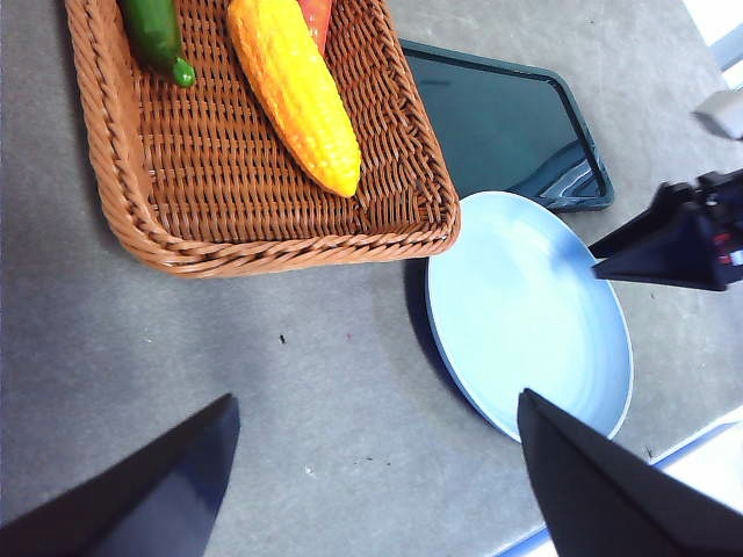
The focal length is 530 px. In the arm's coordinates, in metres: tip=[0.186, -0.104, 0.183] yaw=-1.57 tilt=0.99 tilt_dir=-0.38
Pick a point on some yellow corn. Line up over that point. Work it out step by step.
Yellow corn: pixel (296, 93)
Going straight down, the gripper lands at: (210, 502)
Offset right in the image ~ 0.000 m
Offset up in the image ~ 0.212 m
Image right, in the arm's axes = (cos(yaw), sin(yaw)) = (cos(-1.57), sin(-1.57)) = (0.001, -1.000)
Image up, in the arm's axes = (-sin(yaw), cos(yaw)) = (1.000, 0.001)
Move = offset right * image right + offset up * image up = 0.000 * (0.001, -1.000) + 0.212 * (1.000, 0.001) = (0.212, 0.000) m
Goal = tip + move = (0.186, -0.104) + (0.212, 0.000) = (0.398, -0.104) m
Length of the move = sqrt(0.212**2 + 0.000**2) = 0.212 m
Already lined up (within 0.02 m)? 0.212 >= 0.02, so no
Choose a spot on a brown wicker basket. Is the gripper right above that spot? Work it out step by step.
Brown wicker basket: pixel (117, 175)
Going straight down, the gripper lands at: (210, 502)
Offset right in the image ~ -0.073 m
Offset up in the image ~ 0.112 m
Image right, in the arm's axes = (cos(yaw), sin(yaw)) = (cos(-1.57), sin(-1.57)) = (0.001, -1.000)
Image up, in the arm's axes = (-sin(yaw), cos(yaw)) = (1.000, 0.001)
Move = offset right * image right + offset up * image up = -0.073 * (0.001, -1.000) + 0.112 * (1.000, 0.001) = (0.112, 0.073) m
Goal = tip + move = (0.186, -0.104) + (0.112, 0.073) = (0.298, -0.031) m
Length of the move = sqrt(0.112**2 + 0.073**2) = 0.134 m
Lined up (within 0.02 m)? 0.134 >= 0.02, so no
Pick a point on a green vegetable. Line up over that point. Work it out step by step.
Green vegetable: pixel (156, 35)
Going straight down, the gripper lands at: (210, 502)
Offset right in the image ~ -0.078 m
Offset up in the image ~ 0.226 m
Image right, in the arm's axes = (cos(yaw), sin(yaw)) = (cos(-1.57), sin(-1.57)) = (0.001, -1.000)
Image up, in the arm's axes = (-sin(yaw), cos(yaw)) = (1.000, 0.001)
Move = offset right * image right + offset up * image up = -0.078 * (0.001, -1.000) + 0.226 * (1.000, 0.001) = (0.226, 0.078) m
Goal = tip + move = (0.186, -0.104) + (0.226, 0.078) = (0.412, -0.026) m
Length of the move = sqrt(0.226**2 + 0.078**2) = 0.239 m
Already lined up (within 0.02 m)? 0.239 >= 0.02, so no
